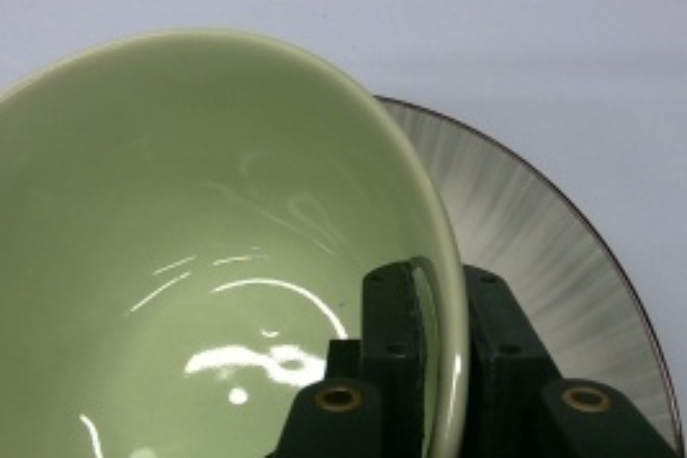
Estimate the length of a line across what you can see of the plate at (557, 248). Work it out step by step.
True size ≈ 9.7 cm
Opposite edges: (405, 104), (681, 416)
Size in pixels = √((681 − 405)² + (416 − 104)²) = 417 px
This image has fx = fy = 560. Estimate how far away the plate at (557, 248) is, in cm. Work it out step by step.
Distance = focal length × true size ÷ size in pixels = 560 × 9.7 ÷ 417 = 13.0 cm
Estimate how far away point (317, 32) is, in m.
0.198
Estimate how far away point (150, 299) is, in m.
0.154
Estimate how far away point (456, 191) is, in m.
0.145
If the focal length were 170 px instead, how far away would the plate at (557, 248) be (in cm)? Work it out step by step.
Distance = focal length × true size ÷ size in pixels = 170 × 9.7 ÷ 417 = 4.0 cm
